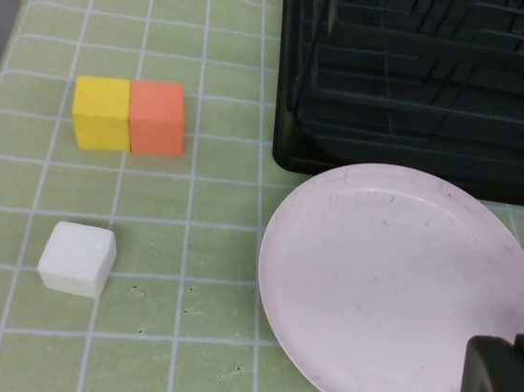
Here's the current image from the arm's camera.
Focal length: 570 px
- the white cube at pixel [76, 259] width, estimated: 4.0 cm
